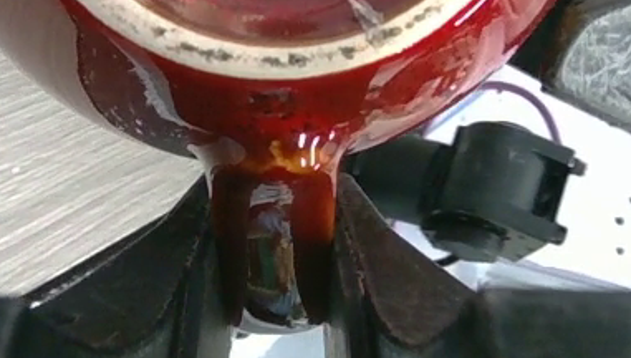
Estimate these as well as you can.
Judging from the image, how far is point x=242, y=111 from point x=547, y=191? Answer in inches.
~15.4 in
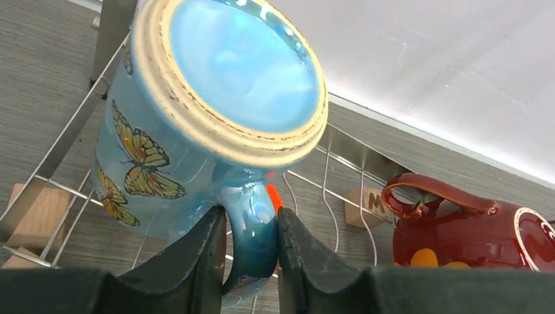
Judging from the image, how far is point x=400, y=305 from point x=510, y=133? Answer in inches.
~23.9 in
